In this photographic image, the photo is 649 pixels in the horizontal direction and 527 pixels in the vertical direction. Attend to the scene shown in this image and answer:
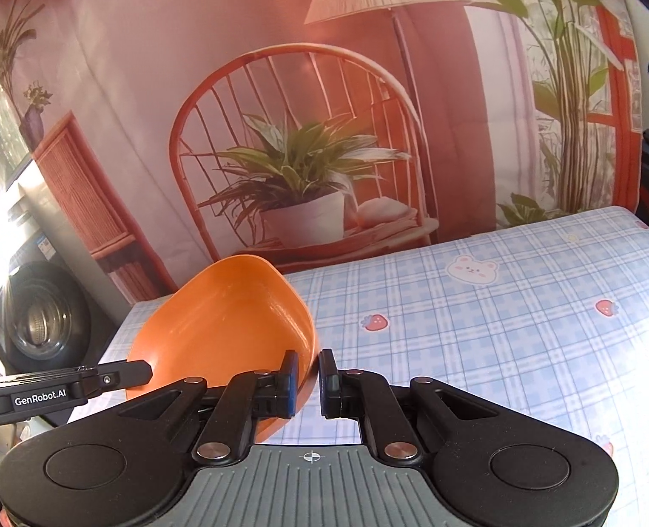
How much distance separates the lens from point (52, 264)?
1.00 meters

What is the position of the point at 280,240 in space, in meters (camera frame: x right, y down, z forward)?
(-0.080, -0.042, 0.572)

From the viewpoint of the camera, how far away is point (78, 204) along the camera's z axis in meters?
0.53

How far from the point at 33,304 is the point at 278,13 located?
4.669 feet

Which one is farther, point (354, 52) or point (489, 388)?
point (354, 52)

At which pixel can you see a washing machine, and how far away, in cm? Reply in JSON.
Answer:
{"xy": [38, 322], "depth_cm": 95.0}

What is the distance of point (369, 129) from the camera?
449 millimetres

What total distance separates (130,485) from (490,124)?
0.56m

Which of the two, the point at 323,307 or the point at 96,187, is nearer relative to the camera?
the point at 323,307

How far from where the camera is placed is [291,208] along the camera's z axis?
53.1 cm

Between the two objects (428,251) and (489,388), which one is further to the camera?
(428,251)

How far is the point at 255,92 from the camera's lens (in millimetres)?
414

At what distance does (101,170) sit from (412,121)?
0.56 m

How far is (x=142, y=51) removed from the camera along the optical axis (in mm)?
359

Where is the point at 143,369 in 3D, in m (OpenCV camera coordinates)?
(-0.128, 0.074, 0.192)

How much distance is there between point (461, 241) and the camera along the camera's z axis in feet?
1.40

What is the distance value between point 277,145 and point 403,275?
27.1 centimetres

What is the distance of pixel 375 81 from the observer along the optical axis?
0.40 meters
